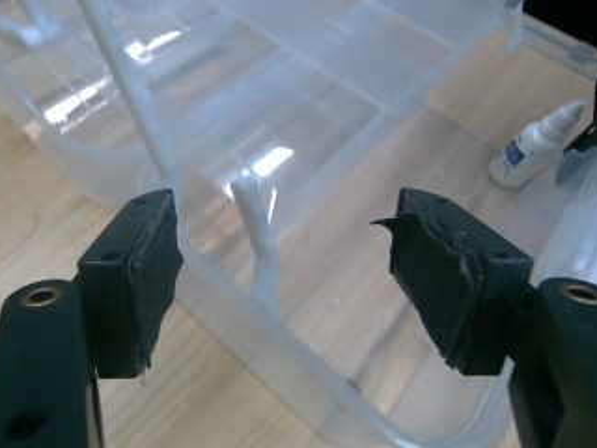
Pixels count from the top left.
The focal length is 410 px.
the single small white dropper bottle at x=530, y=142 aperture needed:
3.0 centimetres.
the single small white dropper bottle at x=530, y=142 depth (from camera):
31.4 centimetres.
